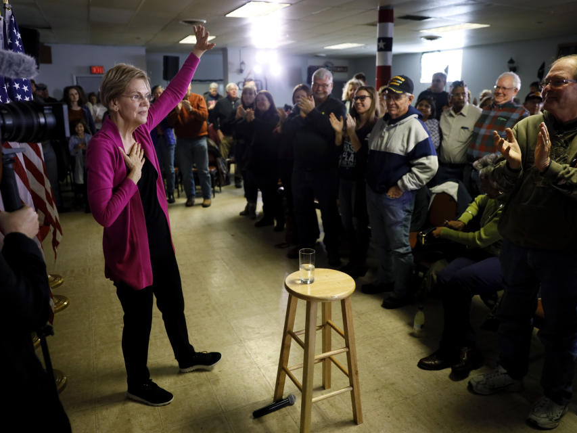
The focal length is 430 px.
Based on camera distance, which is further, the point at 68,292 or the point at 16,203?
the point at 68,292

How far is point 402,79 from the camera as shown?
282cm

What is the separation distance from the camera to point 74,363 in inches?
95.0

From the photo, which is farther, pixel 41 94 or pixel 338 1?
pixel 41 94

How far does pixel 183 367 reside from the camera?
7.55 ft

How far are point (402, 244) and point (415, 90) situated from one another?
37.6ft

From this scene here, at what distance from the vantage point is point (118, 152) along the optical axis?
1.71 meters

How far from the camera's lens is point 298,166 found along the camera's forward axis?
12.1 feet

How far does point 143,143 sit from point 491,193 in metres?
1.81

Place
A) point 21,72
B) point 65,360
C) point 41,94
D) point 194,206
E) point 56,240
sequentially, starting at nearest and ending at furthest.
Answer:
point 21,72, point 65,360, point 56,240, point 194,206, point 41,94

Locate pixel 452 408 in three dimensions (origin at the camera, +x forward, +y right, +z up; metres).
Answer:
(2.04, 0.78, -0.91)

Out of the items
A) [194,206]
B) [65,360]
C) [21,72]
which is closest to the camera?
[21,72]

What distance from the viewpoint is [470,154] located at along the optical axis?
3.75 m

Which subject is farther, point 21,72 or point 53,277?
point 53,277

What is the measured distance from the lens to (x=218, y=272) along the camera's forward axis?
3.70 m

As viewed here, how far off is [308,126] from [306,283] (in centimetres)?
203

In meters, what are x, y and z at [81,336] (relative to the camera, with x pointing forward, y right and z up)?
(2.69, -1.30, -0.75)

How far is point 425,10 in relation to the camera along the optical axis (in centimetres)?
662

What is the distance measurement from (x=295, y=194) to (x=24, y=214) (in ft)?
9.15

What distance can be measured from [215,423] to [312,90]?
8.89 feet

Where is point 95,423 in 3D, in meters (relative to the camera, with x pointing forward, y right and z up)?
(1.96, -0.88, -0.94)

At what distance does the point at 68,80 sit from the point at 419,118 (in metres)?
10.4

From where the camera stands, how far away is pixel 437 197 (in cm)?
312
